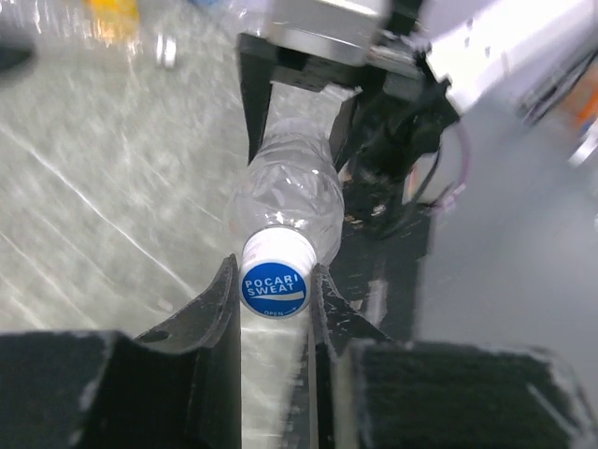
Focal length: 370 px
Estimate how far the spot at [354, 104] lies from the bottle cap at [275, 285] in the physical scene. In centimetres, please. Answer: 15.7 centimeters
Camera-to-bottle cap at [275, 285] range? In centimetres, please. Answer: 13.5 centimeters
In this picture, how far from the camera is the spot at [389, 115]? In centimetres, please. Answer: 21.9 centimeters
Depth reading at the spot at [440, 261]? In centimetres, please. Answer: 44.5 centimeters
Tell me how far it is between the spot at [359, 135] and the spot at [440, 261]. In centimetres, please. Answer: 26.6 centimeters
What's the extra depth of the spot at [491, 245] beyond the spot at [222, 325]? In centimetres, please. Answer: 39.4 centimeters
